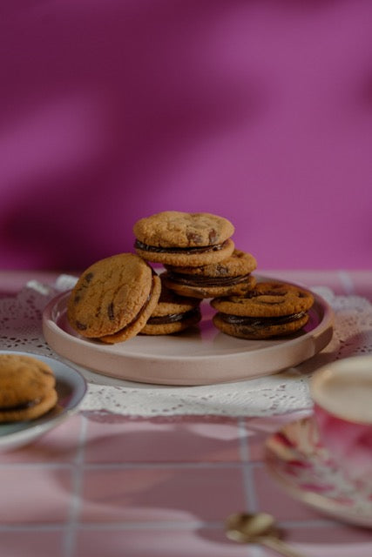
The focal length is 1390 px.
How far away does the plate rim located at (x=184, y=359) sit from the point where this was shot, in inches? 31.9
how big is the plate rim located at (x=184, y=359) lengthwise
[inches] 6.7
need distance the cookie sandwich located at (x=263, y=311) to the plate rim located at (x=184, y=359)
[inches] 2.7
